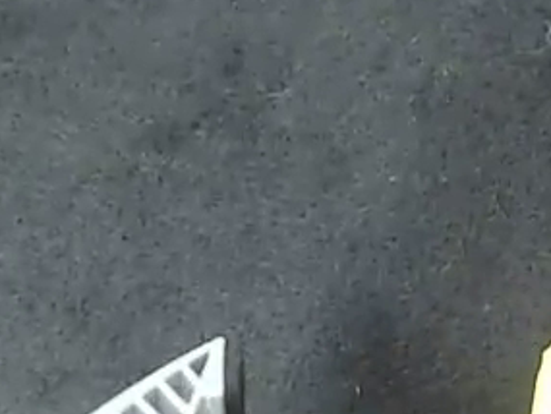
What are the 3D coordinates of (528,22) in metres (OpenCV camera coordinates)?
(0.045, -0.033, 0.156)

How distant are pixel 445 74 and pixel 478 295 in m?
0.04

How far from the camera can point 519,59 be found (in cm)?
15.5

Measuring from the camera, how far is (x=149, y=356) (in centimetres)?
15.6

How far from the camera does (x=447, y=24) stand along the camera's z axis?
0.16 meters

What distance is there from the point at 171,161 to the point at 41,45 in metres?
0.03

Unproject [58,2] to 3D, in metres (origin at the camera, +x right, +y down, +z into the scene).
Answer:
(-0.040, -0.038, 0.166)

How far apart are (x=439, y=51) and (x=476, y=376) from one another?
0.06 metres

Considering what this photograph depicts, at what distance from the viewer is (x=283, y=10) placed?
0.16 m

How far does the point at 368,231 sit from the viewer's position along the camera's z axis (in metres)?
0.15

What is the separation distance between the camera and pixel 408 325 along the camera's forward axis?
152 mm

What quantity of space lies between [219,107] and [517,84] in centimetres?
5.3

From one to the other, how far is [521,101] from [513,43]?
0.41 inches

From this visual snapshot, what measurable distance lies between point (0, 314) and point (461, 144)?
8.8 centimetres

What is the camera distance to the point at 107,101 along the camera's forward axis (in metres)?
0.16

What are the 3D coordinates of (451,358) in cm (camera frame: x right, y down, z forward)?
(3.0, 2.6, 15.1)

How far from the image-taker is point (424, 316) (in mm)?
152

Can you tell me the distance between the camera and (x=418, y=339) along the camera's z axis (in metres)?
0.15
